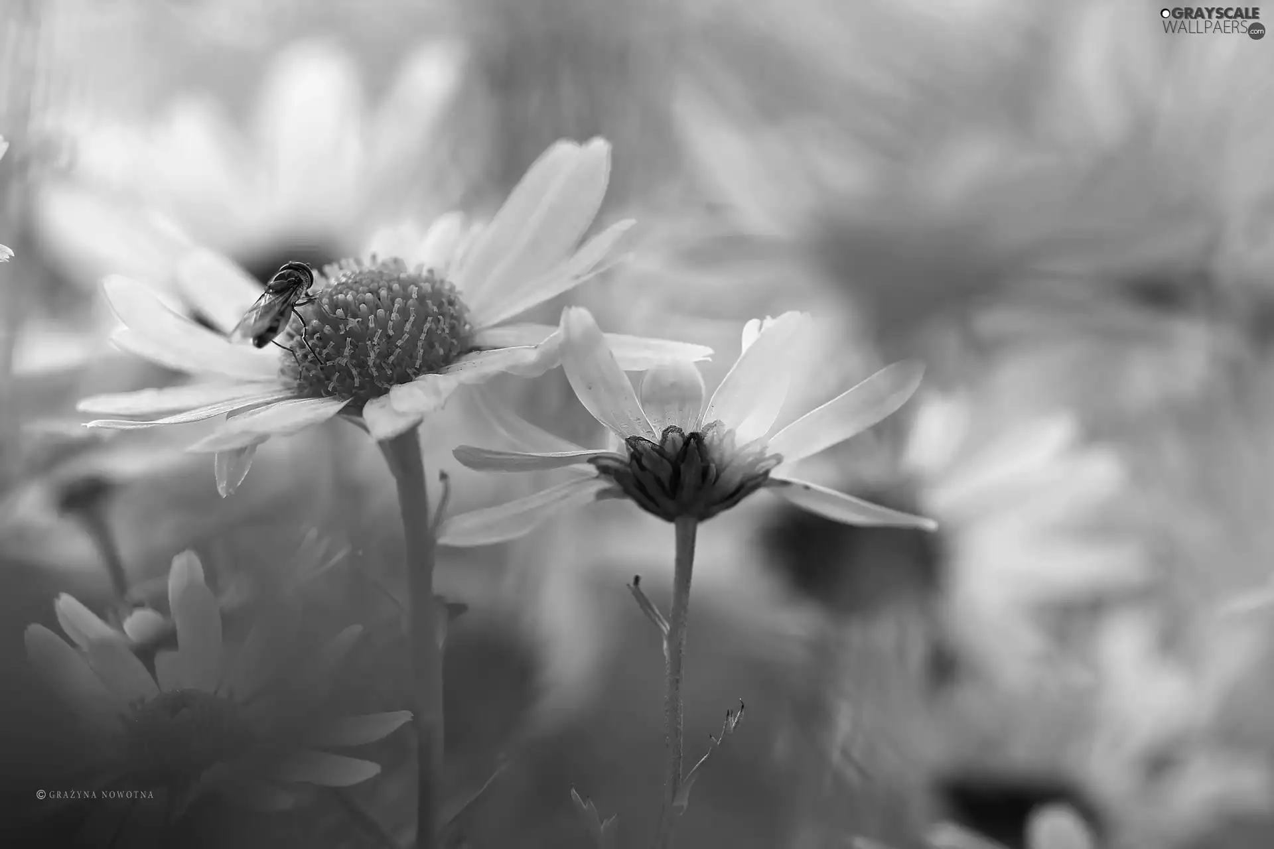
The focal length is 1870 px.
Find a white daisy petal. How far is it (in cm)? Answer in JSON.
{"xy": [614, 341], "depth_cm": 16.9}
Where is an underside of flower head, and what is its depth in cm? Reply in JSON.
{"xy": [689, 434], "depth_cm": 16.2}
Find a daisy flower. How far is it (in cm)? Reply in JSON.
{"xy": [385, 322], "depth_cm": 18.2}
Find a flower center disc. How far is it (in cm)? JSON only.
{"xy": [377, 331], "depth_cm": 17.9}
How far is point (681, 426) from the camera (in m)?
0.17
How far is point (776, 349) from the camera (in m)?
0.16
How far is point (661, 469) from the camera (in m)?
0.16
